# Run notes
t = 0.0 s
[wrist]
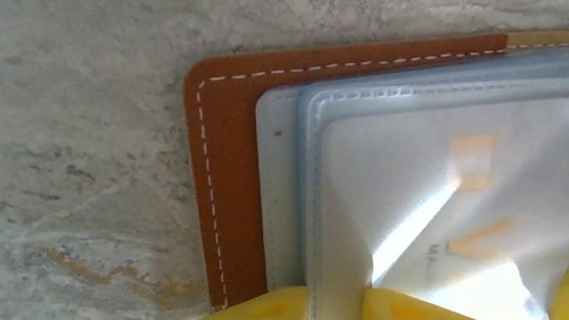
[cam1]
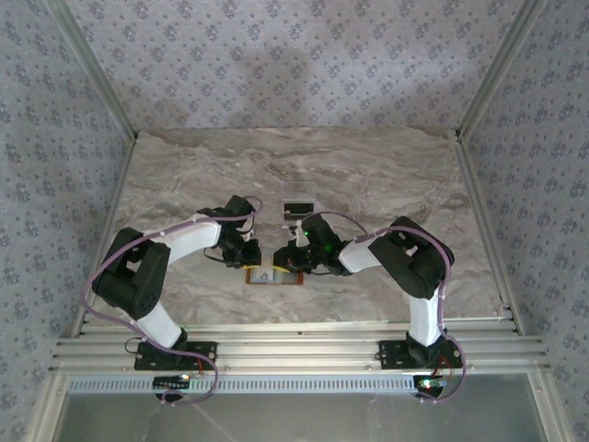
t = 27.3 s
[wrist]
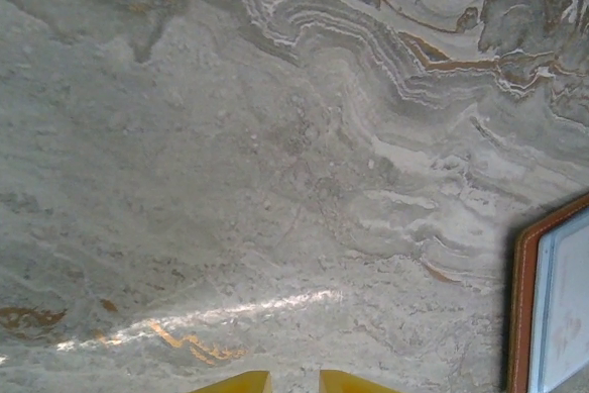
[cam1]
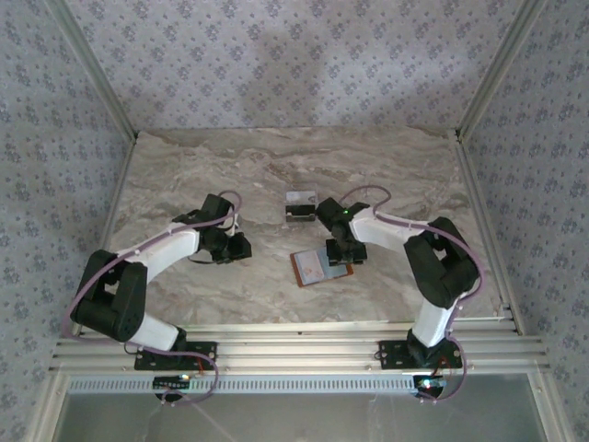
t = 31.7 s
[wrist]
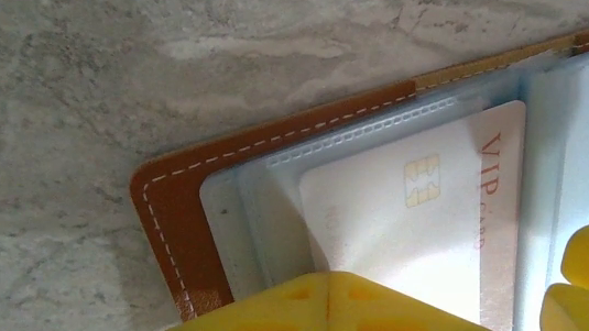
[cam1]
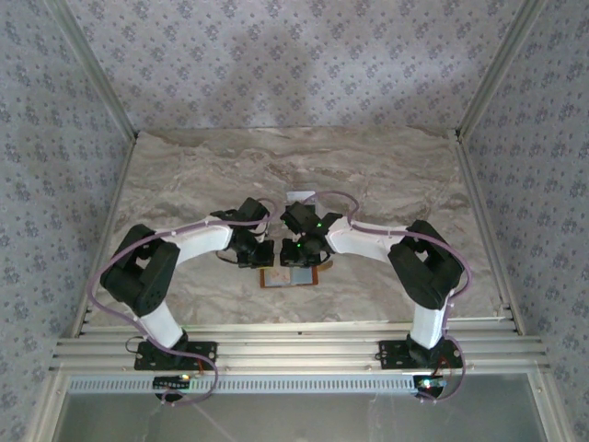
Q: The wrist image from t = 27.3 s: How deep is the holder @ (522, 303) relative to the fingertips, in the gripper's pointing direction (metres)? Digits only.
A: 0.080
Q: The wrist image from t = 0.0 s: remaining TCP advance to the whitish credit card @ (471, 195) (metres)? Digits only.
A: 0.006
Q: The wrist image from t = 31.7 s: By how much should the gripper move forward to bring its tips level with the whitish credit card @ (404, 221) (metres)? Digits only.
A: 0.008
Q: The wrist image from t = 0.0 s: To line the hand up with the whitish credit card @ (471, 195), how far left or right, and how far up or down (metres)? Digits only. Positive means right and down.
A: +0.024, -0.024
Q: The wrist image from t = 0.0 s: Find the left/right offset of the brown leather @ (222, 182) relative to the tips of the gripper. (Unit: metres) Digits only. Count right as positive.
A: -0.020
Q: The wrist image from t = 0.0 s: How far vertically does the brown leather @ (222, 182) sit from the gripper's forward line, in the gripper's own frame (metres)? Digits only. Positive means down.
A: -0.030
